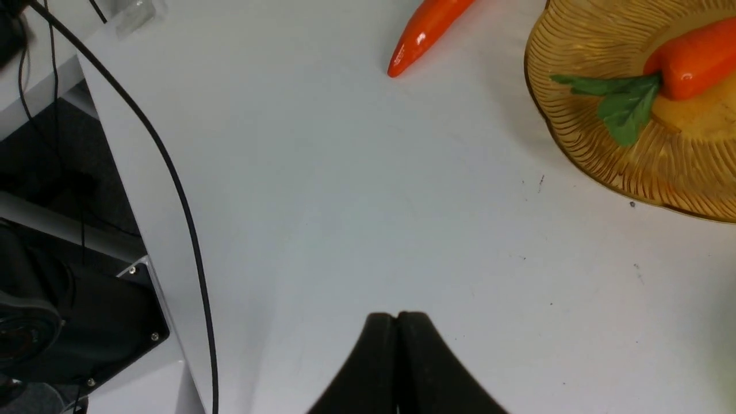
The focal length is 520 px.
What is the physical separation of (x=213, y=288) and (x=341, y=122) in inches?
7.15

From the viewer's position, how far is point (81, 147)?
1723mm

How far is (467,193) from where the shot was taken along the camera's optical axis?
0.397m

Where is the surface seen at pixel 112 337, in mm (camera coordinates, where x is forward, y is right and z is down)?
(400, -203, 93)

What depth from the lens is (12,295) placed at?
12.51 inches

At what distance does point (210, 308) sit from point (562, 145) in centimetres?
30.8

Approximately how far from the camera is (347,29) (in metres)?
0.495

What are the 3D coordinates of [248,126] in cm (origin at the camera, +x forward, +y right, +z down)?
(49.4, -12.4, -8.6)

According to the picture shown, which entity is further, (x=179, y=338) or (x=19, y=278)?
(x=179, y=338)

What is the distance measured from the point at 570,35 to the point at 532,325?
0.708 ft

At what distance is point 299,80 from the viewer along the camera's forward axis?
0.492 m

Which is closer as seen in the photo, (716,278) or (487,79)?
(716,278)

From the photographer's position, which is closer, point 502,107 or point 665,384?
point 665,384

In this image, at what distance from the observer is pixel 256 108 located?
0.498 meters

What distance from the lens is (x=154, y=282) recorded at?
46.6 cm

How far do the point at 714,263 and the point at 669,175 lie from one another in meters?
0.063

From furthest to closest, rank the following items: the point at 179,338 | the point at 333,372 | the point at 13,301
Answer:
the point at 179,338 → the point at 333,372 → the point at 13,301

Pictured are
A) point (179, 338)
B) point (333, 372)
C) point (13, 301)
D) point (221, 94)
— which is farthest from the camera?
point (221, 94)

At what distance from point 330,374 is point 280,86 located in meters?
0.271

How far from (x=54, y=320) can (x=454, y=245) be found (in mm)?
274

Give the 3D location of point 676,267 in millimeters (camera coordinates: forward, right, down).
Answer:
(333, 189, 33)

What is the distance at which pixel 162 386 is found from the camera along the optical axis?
1.403 ft

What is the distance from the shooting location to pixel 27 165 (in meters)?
1.794
